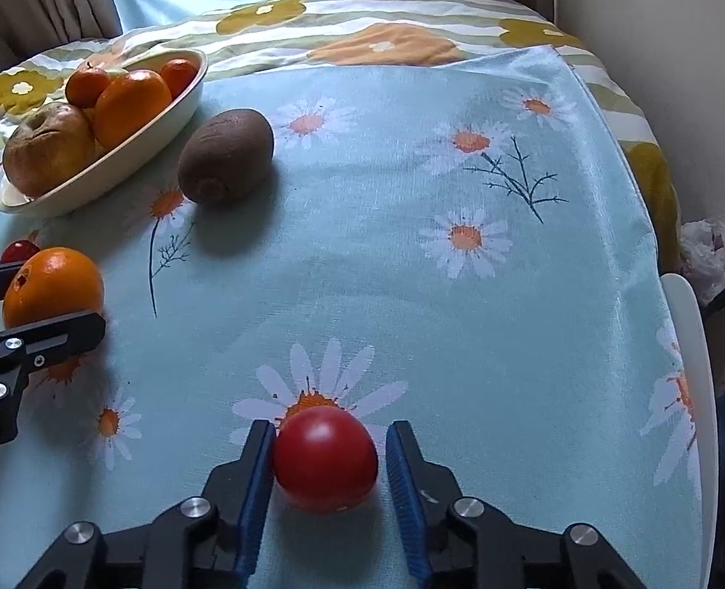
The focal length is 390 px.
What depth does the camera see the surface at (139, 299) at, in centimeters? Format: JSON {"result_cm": 16.8}
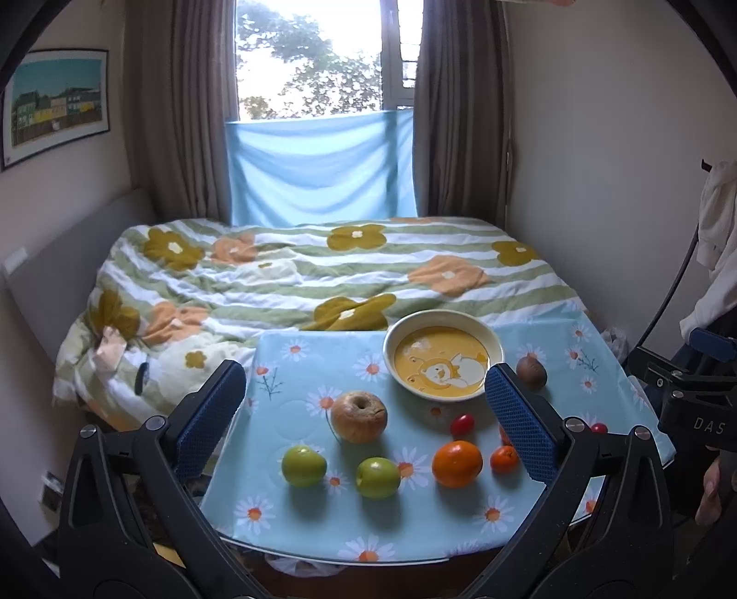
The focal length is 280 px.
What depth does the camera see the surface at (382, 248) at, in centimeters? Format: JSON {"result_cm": 118.4}
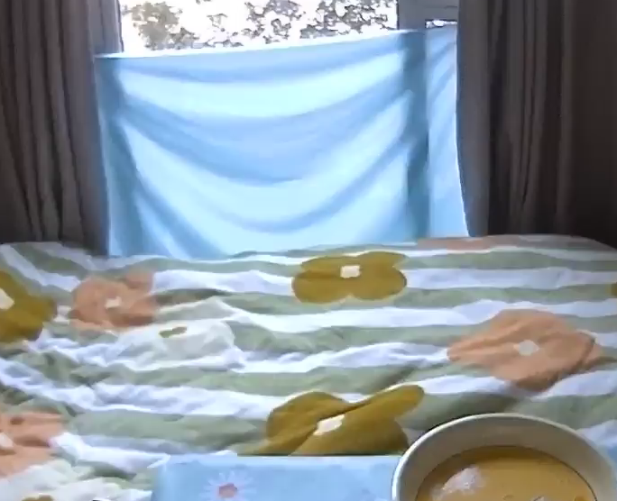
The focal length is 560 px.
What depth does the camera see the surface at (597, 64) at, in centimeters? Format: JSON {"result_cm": 140.9}
